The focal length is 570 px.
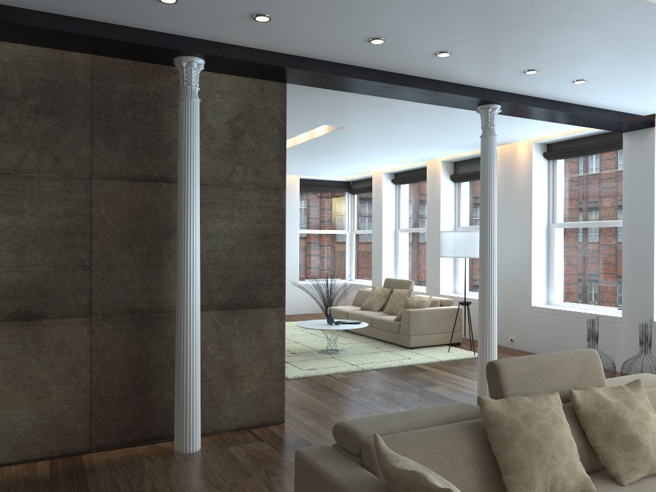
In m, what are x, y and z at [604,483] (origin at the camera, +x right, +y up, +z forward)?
(1.32, -1.14, 2.71)

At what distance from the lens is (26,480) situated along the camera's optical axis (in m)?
3.66

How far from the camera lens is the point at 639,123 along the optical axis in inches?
250

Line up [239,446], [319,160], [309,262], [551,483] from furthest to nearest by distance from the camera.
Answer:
[309,262] → [319,160] → [239,446] → [551,483]

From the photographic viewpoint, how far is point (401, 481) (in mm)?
2001

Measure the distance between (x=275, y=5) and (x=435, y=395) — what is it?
403 centimetres

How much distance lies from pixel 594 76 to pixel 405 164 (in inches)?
219

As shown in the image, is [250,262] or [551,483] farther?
[250,262]

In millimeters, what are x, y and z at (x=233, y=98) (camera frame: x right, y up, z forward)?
(-769, 1196, 4622)

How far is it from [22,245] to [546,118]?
16.8ft

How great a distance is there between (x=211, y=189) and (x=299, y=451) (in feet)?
8.27

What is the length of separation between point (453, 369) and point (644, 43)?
4228 mm

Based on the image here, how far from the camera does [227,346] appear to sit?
15.1ft

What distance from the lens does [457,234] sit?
25.3ft

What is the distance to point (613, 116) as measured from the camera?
6.14 metres

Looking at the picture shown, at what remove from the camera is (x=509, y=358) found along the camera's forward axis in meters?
2.95

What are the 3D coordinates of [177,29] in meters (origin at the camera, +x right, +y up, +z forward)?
(-1.03, 1.48, 3.88)

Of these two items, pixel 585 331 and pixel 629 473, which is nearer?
pixel 629 473

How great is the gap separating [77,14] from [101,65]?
0.55 meters

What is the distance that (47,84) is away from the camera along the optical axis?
4.00m

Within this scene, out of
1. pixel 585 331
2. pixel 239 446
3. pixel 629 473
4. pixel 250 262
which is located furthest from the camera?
pixel 585 331

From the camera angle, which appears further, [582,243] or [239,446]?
[582,243]

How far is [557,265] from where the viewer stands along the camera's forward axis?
26.6ft
